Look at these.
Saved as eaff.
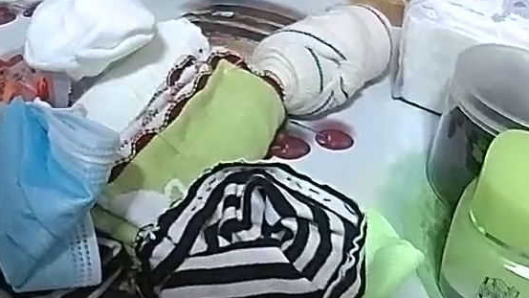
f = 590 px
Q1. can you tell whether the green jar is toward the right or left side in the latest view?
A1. right

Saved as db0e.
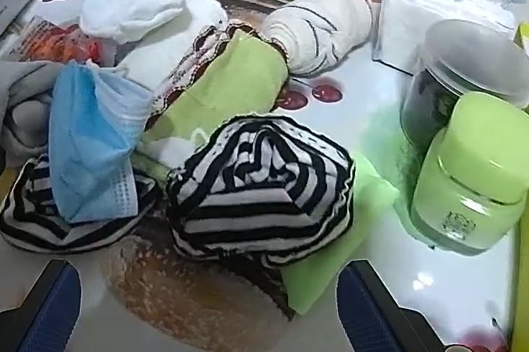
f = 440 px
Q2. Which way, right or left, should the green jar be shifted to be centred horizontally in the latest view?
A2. left

